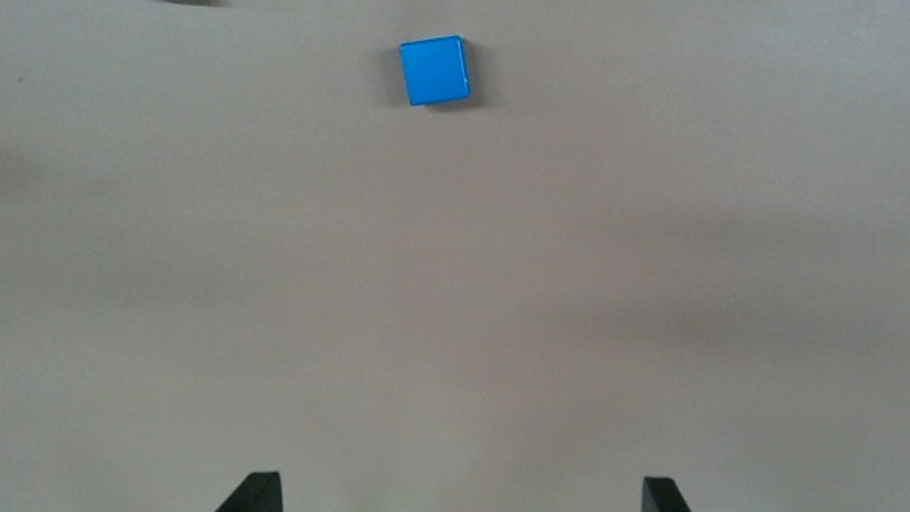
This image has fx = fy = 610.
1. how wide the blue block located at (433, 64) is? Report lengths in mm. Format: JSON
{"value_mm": 49}
